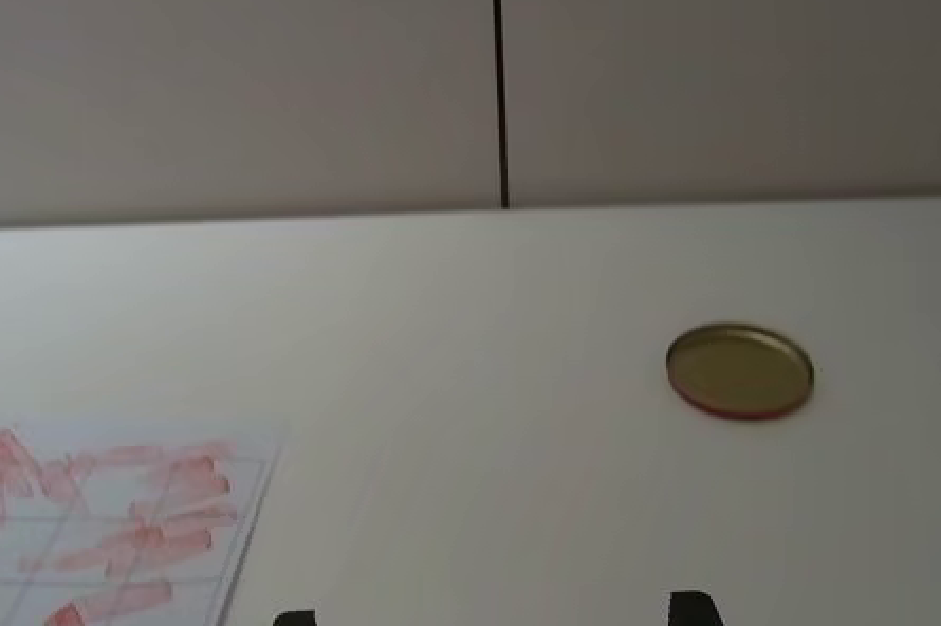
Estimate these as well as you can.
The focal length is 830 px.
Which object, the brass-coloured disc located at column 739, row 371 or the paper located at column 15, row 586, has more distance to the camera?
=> brass-coloured disc
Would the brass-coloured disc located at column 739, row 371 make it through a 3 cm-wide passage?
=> No
